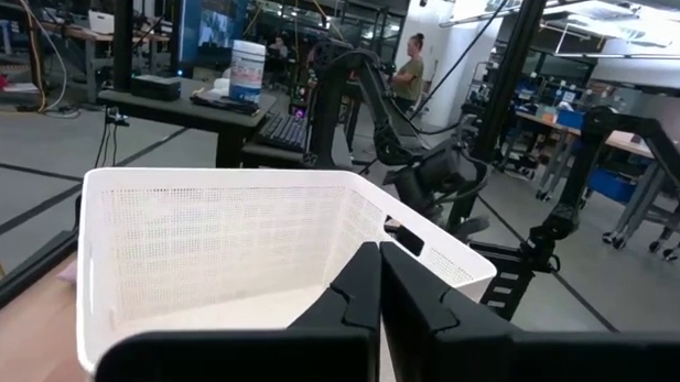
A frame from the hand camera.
I want the one farther from the camera, the spot at pixel (613, 351) or the spot at pixel (416, 51).
The spot at pixel (416, 51)

How far does the spot at pixel (112, 110) lie from the point of view of this shot?
1.11 meters

Give me the depth of the spot at pixel (586, 239).
3.60 meters

